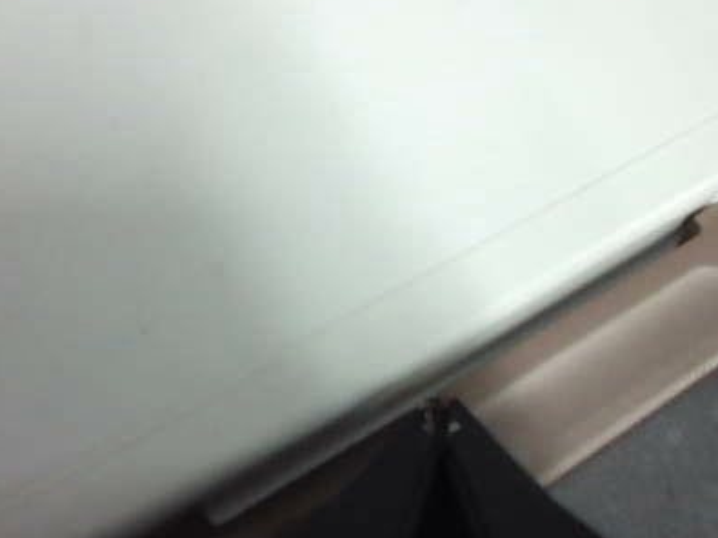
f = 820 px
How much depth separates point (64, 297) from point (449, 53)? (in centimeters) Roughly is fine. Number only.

2

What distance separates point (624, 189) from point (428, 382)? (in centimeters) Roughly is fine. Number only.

5

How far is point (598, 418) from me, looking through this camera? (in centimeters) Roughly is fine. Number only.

14

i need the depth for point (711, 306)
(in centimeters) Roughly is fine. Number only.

15

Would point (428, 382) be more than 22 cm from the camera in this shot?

No.

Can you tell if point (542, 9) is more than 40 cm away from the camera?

No.

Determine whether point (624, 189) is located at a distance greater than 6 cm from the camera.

Yes.

